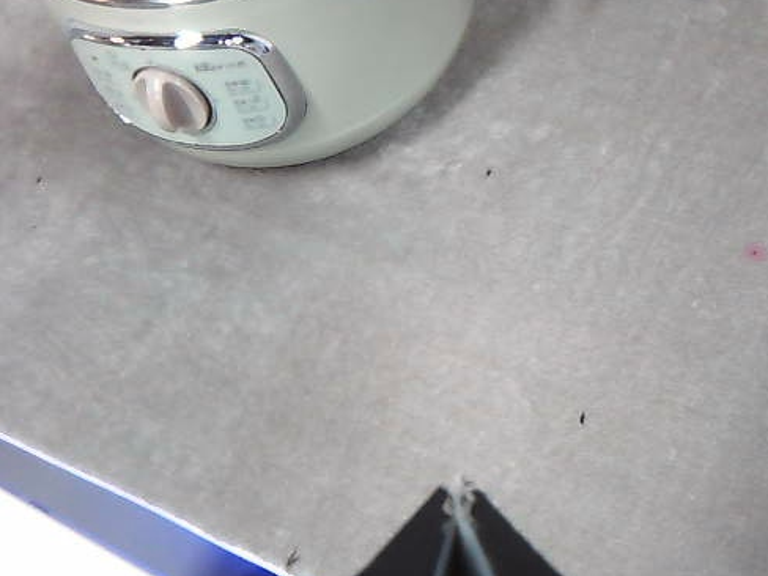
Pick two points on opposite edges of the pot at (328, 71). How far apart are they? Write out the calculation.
Physical span ~ 18.9 cm
Opposite edges: (88, 79), (438, 79)
Span in the image = 438 - 88 = 350 px
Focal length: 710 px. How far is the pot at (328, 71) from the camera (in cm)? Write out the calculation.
Distance from the camera = focal length * physical span / span in the image = 710 * 18.9 / 350 = 38.3 cm
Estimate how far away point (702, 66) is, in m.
0.433
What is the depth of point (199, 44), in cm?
33.4
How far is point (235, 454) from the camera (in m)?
0.376
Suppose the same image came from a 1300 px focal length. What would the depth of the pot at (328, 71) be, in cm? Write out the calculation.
Distance from the camera = focal length * physical span / span in the image = 1300 * 18.9 / 350 = 70.2 cm
